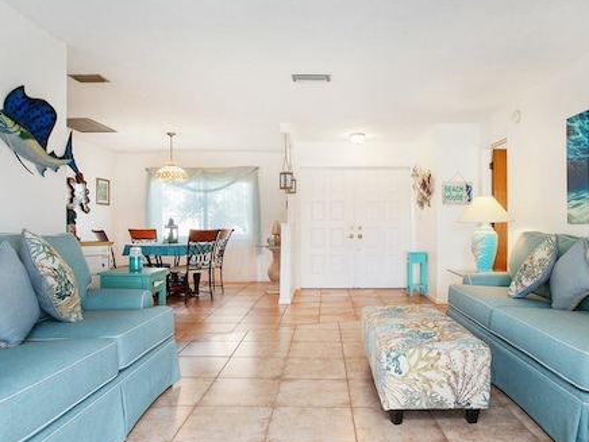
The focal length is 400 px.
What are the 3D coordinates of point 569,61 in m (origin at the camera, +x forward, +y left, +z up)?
(3.04, -2.22, 1.29)

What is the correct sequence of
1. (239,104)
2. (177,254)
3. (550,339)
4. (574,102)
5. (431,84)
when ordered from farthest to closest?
1. (177,254)
2. (239,104)
3. (431,84)
4. (574,102)
5. (550,339)

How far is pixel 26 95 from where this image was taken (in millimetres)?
2797

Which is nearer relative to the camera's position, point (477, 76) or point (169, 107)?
point (477, 76)

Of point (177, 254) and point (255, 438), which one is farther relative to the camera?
point (177, 254)

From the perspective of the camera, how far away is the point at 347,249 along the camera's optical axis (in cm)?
636

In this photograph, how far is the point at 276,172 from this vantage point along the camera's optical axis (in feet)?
23.6

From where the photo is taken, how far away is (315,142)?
6.25 m

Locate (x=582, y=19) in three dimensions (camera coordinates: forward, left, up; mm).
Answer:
(2414, -1855, 1295)

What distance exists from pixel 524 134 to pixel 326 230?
328 cm

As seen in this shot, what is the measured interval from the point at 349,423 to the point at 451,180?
3.77 meters

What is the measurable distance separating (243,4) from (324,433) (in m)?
2.44

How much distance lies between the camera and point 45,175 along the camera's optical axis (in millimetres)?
3036

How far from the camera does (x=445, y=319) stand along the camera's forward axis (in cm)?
251

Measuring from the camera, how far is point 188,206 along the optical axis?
7.26 metres

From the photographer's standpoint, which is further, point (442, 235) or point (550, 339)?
point (442, 235)

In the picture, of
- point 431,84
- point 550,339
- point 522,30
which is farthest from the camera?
point 431,84

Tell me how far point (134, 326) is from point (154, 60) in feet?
7.07

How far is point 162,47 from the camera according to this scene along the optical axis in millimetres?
3077

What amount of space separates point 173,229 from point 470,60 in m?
4.65

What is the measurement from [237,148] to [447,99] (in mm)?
3861

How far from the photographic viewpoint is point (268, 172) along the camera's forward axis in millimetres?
7213

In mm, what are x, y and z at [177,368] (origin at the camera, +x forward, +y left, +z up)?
(2691, 752, -963)
